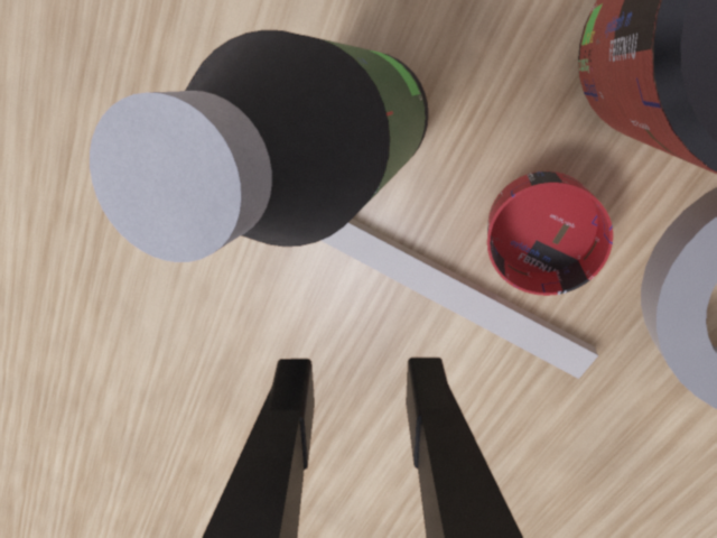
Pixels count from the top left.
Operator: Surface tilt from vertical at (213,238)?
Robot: About 90°.
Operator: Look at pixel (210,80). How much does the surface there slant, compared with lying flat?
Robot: About 65°.
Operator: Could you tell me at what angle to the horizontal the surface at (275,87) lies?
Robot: About 65°.
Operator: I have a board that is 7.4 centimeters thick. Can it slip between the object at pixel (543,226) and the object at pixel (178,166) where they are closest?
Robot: No.
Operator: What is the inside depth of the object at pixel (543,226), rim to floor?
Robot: About 2.4 centimeters.
